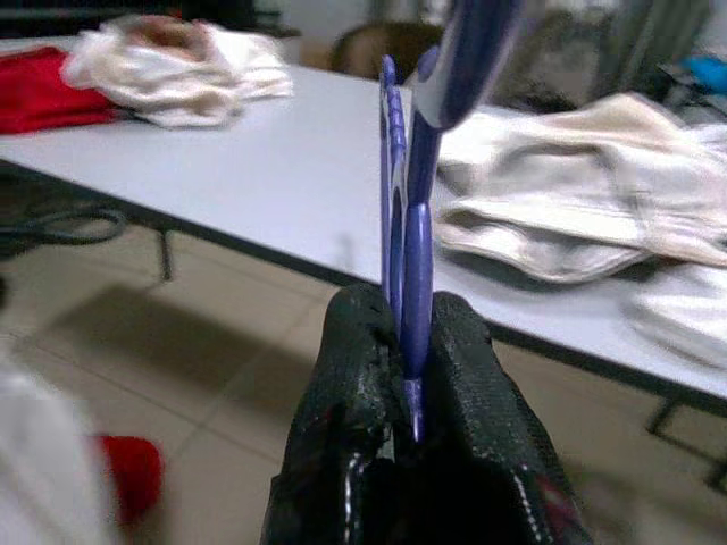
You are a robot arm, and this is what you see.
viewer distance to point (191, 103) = 58.2 centimetres
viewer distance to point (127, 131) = 53.8 centimetres
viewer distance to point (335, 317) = 7.5 centimetres
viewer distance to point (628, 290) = 33.5 centimetres
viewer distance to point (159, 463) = 90.9 centimetres
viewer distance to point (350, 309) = 7.5 centimetres
